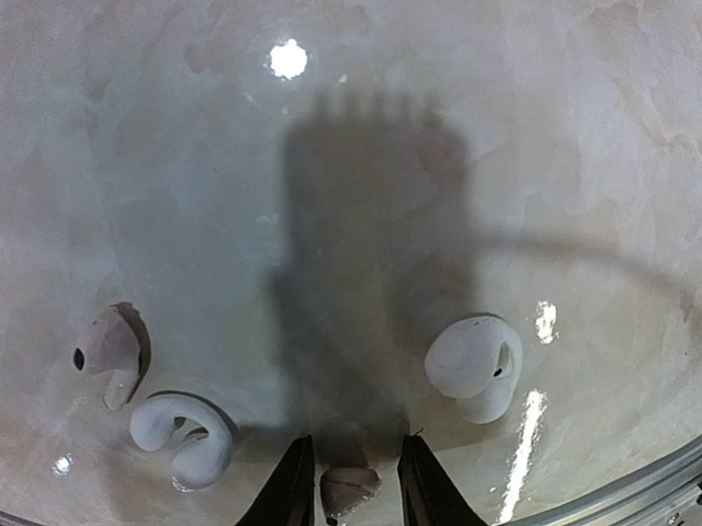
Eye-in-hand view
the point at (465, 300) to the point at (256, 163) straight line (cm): 5.3
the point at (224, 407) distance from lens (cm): 8.7
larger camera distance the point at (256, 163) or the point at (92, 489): point at (92, 489)
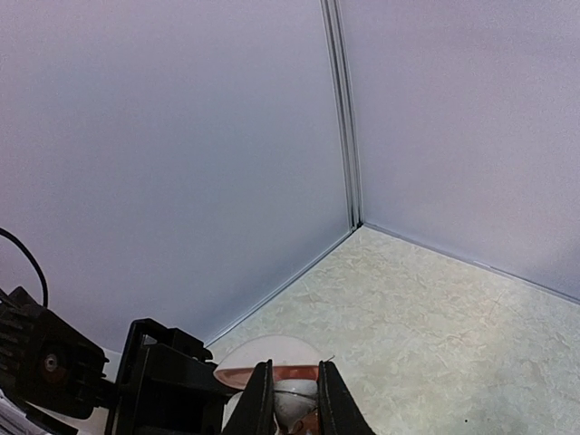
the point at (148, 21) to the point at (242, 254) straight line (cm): 48.4
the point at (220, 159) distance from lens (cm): 55.2
